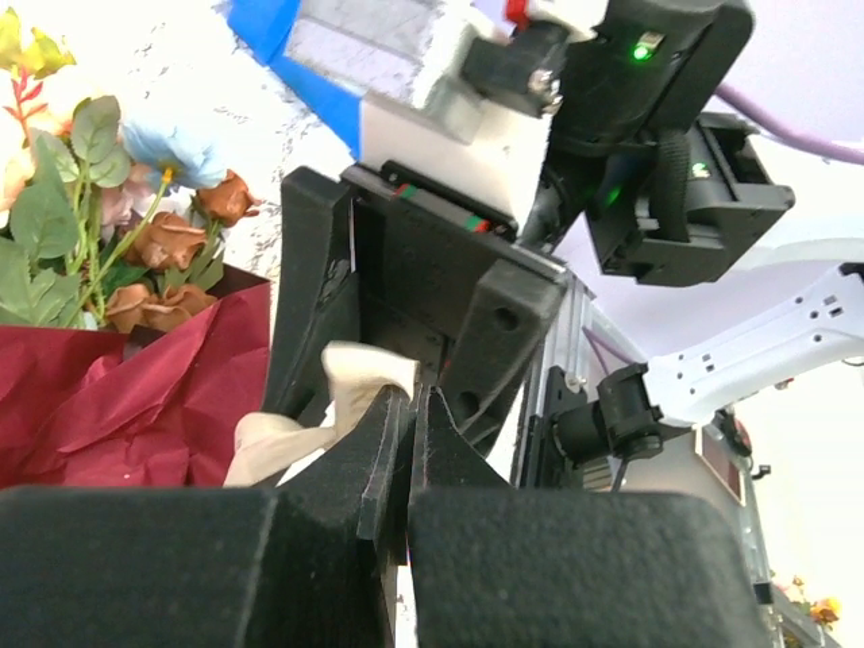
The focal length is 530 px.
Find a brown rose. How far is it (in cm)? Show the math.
Position in the image: (230, 203)
Edges: (211, 215), (247, 186)
Span in the image = √((247 - 211)² + (215 - 186)²) = 46 px
Real span ≈ 3.4 cm
Distance = focal length · real span / span in the image = 530 · 3.4 / 46 = 39.2 cm
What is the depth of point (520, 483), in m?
0.558
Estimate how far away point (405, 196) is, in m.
0.162
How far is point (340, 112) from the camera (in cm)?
57.2
